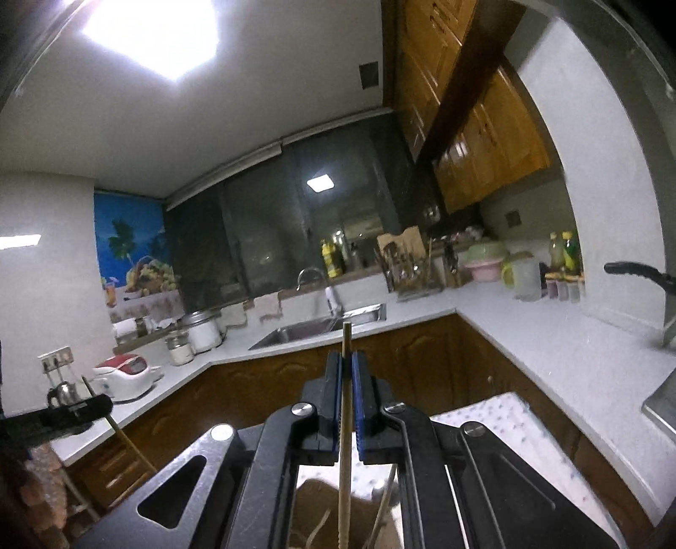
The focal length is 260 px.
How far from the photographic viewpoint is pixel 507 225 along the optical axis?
1.35 metres

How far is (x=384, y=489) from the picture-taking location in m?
0.21

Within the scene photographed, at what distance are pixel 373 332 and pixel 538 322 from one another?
75.1 cm

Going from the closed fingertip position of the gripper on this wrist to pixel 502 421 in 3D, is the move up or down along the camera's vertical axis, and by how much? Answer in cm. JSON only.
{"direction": "down", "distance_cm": 22.7}

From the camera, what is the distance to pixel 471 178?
3.593ft

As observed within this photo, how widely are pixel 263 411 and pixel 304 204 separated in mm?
1512

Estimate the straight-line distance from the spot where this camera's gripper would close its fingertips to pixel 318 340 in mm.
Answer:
1184

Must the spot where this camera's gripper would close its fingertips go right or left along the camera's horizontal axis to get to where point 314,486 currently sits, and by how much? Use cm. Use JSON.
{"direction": "left", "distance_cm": 3.3}

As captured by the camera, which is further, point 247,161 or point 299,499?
point 247,161

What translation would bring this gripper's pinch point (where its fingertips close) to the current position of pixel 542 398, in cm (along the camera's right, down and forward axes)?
(43.3, 20.0, 27.7)

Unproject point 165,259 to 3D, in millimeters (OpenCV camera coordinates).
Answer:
(-1645, -280, 1994)

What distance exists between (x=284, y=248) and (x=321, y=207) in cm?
43.4

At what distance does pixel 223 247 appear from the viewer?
2.09 metres

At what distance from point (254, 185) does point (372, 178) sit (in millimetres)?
989

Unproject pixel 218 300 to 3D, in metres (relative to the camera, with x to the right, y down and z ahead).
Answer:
(-1.115, 0.092, 2.139)

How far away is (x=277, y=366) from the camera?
1.33 m

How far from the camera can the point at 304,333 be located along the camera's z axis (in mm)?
1535

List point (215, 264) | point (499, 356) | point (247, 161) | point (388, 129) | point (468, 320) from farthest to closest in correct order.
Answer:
point (215, 264)
point (247, 161)
point (388, 129)
point (468, 320)
point (499, 356)

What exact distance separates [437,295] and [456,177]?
710 mm

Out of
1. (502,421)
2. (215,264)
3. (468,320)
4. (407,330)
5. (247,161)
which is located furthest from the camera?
(215,264)

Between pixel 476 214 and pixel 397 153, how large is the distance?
2.503 feet

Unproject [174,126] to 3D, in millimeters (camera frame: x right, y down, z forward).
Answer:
(-1106, -1073, 1175)

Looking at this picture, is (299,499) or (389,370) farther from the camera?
(389,370)

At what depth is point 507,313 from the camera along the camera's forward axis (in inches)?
32.44

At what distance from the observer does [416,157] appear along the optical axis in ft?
5.14

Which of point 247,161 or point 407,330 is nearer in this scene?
point 407,330

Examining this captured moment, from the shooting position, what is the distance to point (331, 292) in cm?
166.6
